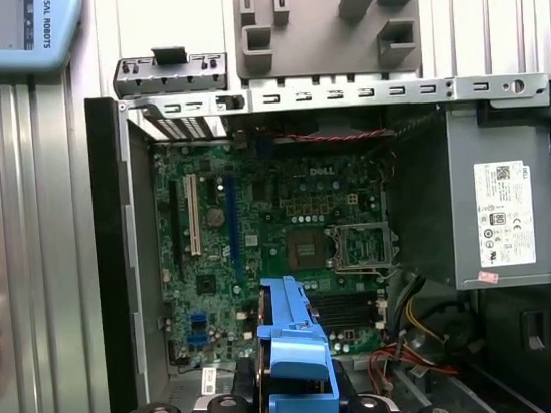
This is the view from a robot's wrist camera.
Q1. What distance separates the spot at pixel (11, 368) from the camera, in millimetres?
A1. 433 millimetres

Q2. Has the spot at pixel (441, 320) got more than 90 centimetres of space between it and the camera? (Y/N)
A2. N

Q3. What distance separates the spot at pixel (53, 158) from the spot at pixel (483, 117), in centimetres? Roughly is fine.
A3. 43 centimetres

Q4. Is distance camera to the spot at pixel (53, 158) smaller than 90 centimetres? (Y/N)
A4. Y

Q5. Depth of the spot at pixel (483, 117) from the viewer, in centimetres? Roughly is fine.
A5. 29 centimetres

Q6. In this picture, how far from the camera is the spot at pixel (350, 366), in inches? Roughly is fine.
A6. 17 inches

